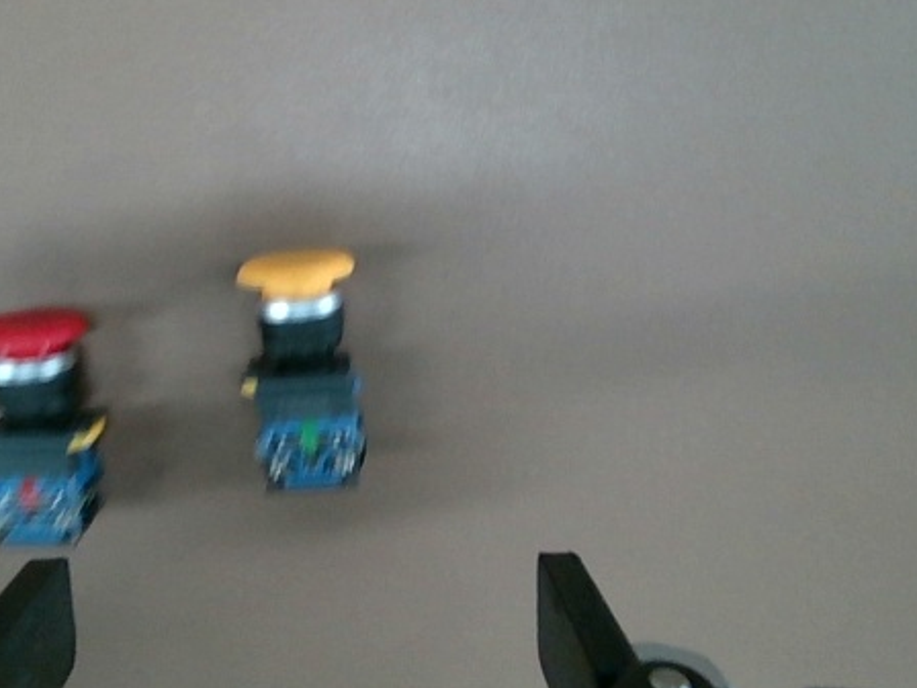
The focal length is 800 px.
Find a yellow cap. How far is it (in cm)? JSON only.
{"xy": [303, 273], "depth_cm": 26.4}
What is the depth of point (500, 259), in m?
0.29
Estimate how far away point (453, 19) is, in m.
0.28
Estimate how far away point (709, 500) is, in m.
0.30
